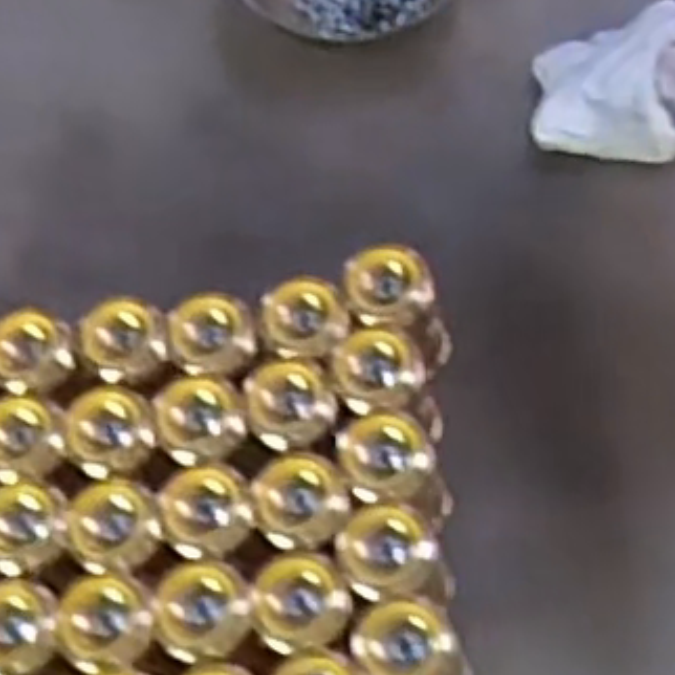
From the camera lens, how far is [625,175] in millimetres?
496

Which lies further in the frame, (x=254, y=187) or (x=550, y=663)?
(x=254, y=187)

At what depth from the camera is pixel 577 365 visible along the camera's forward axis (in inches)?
18.85

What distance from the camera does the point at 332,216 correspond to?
512 millimetres

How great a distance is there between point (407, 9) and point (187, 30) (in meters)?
0.109

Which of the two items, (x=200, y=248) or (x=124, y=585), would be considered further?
(x=200, y=248)

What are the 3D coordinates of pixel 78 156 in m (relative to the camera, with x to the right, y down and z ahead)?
(-0.116, -0.082, 0.562)

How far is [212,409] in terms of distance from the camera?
43.7cm

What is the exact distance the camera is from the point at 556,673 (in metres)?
0.419

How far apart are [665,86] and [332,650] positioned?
0.254 m

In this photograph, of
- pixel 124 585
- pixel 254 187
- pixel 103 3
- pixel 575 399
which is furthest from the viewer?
pixel 103 3

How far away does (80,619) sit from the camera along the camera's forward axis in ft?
1.311

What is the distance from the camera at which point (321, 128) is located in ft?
1.716

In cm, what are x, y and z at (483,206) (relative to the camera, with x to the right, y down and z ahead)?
(6.1, -5.5, 50.8)

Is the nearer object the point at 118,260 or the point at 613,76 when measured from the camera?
the point at 613,76

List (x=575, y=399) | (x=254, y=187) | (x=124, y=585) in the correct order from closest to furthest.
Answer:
(x=124, y=585)
(x=575, y=399)
(x=254, y=187)

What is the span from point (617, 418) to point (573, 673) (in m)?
0.101

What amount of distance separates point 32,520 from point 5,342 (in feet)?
0.215

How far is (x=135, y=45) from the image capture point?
0.582 metres

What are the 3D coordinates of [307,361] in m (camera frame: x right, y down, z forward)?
(-0.010, 0.008, 0.433)

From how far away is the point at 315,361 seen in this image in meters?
0.434

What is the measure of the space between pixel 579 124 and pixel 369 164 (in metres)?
0.090

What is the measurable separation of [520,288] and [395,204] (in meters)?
0.064
